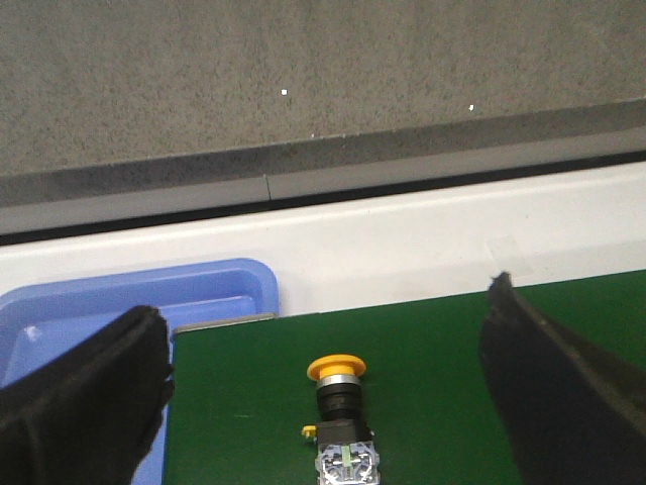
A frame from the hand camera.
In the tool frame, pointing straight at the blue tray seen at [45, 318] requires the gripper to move down.
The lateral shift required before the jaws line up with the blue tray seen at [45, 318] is 0.243 m to the left.
